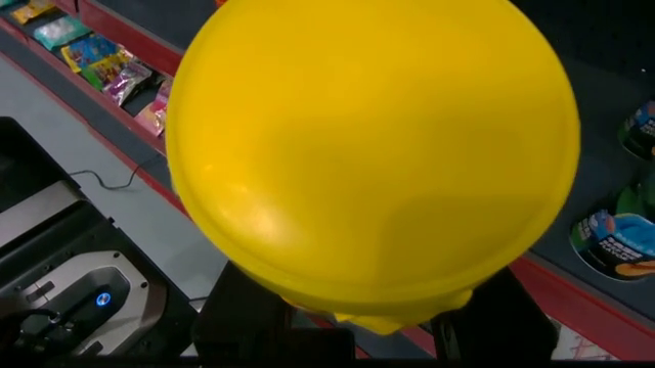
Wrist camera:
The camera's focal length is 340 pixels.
Is the camera more than 20 inches away from the spot at column 130, row 347? nope
Is the camera more than 90 inches away from the spot at column 57, row 87? nope
Is the camera more than 30 inches away from the spot at column 567, row 213? nope
Is the camera more than 10 inches away from the spot at column 128, row 254? yep
Is the camera more than 10 inches away from the spot at column 566, row 45? yep
Is the camera more than 10 inches away from the spot at column 615, row 18? yep
How much distance separates the camera from the spot at column 598, row 16? 15.7 inches
